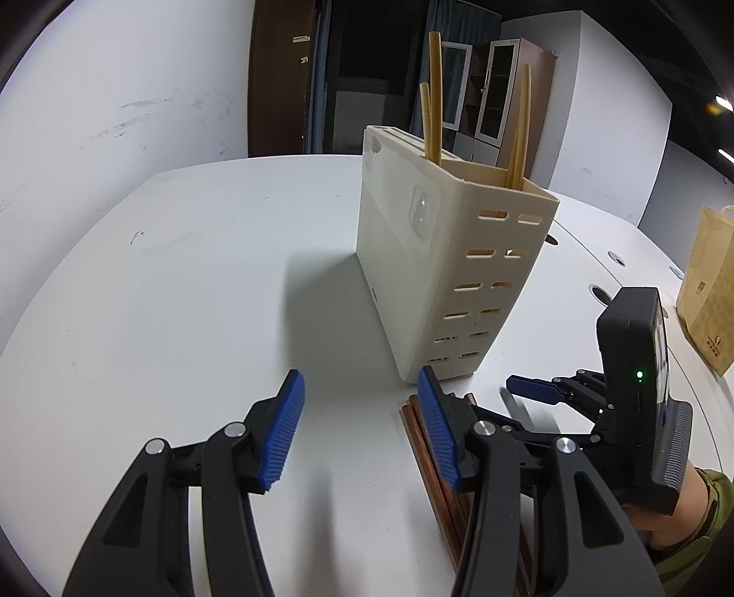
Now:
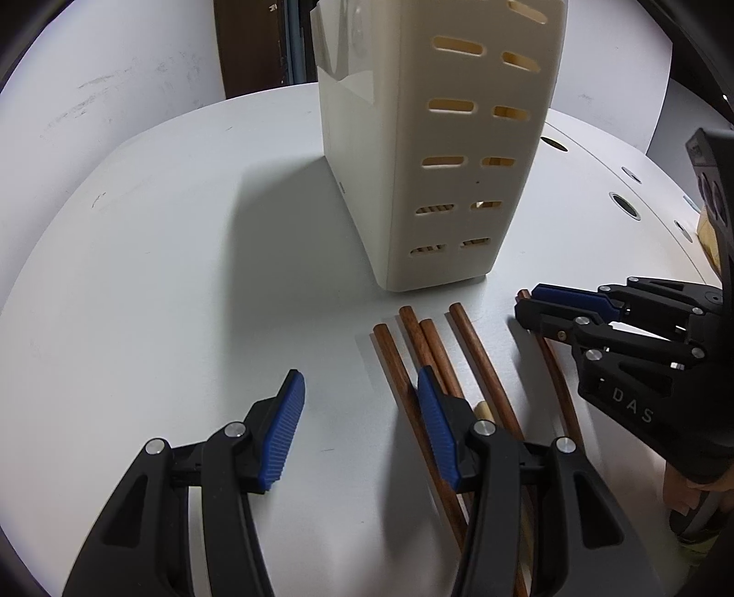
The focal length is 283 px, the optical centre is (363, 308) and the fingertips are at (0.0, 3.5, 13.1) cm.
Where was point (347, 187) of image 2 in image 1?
[380, 296]
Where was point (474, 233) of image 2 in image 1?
[468, 350]
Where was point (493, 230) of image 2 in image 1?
[481, 347]
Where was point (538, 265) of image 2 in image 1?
[514, 360]
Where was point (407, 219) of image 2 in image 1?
[430, 341]
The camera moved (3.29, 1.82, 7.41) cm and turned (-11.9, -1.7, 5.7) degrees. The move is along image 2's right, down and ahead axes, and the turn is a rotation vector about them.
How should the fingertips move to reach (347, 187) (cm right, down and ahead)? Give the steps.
Match in image 1: (380, 296)
Lens distortion: too large to triangulate
Depth by eye ≈ 18.1 cm
Right of the camera ≈ -1.0 cm
Down from the camera ≈ -8.3 cm
Offset = (right, down, depth) - fingertips = (-1.0, -8.3, 18.1) - (0.0, 3.5, 13.1) = (-1.0, -11.8, 5.0) cm
Between the fingers? no
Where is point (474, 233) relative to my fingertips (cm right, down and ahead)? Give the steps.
Match in image 1: (468, 350)
Lens distortion: too large to triangulate
Depth by eye ≈ 13.0 cm
Right of the camera ≈ 5.5 cm
Down from the camera ≈ -3.8 cm
Offset = (right, down, depth) - fingertips = (5.5, -3.8, 13.0) - (0.0, 3.5, 13.1) = (5.5, -7.3, -0.1) cm
Between the fingers? no
